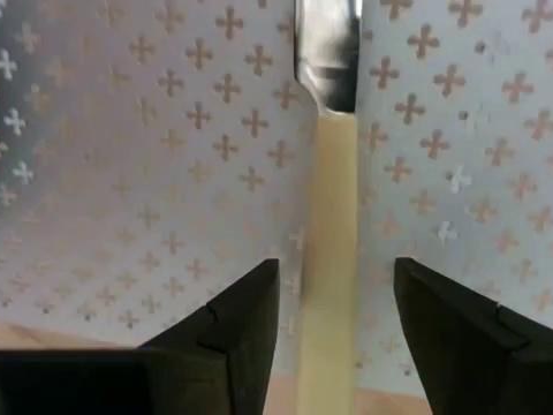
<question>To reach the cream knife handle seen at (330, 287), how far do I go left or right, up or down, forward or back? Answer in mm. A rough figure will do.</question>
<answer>Move 2 mm to the left, 1 mm down and 6 mm back.</answer>
